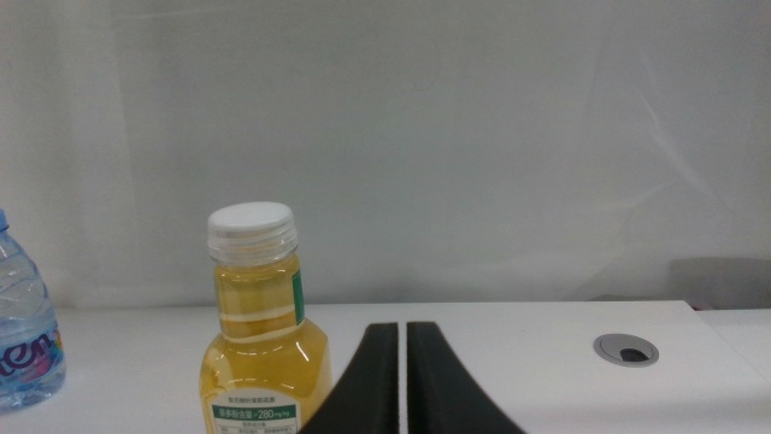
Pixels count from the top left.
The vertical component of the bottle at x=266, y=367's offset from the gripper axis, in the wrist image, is 7.6 cm down.
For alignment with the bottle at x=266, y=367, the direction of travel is left.
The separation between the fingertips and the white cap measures 13.3 cm.
